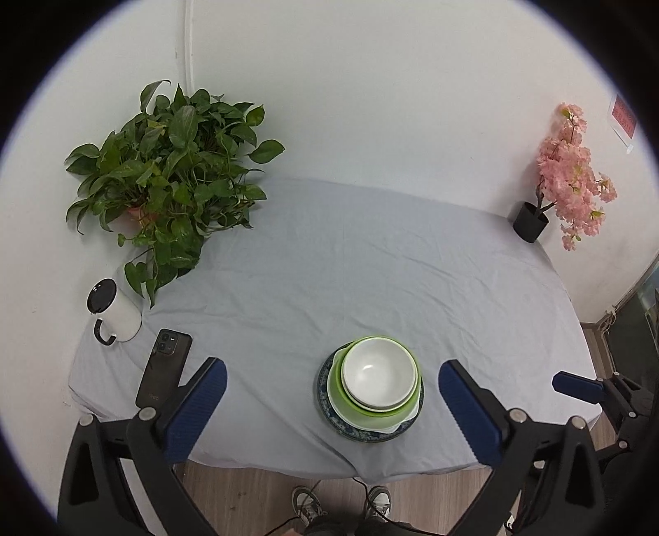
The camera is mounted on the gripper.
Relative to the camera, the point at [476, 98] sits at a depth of 50.3 cm.
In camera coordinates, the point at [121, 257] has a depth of 49.8 cm.
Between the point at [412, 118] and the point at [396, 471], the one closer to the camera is the point at [396, 471].
